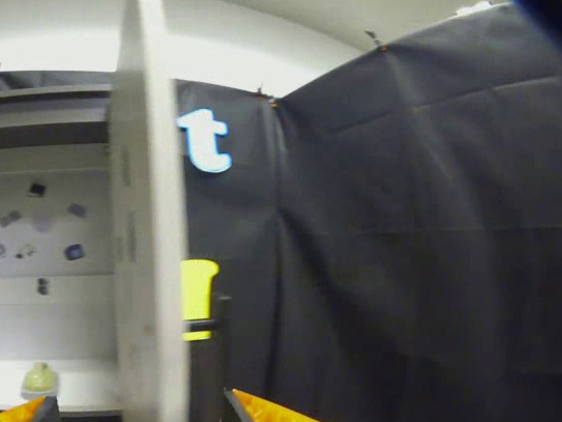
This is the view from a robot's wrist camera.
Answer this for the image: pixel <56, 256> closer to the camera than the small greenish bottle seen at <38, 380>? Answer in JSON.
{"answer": false}

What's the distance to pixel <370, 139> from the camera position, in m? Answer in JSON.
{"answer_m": 0.987}

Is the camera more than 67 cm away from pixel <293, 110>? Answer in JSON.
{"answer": true}

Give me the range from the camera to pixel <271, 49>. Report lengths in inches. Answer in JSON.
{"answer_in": 59.0}

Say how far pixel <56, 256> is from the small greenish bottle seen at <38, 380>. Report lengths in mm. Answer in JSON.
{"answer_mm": 341}

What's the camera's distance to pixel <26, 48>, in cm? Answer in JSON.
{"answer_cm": 84.6}

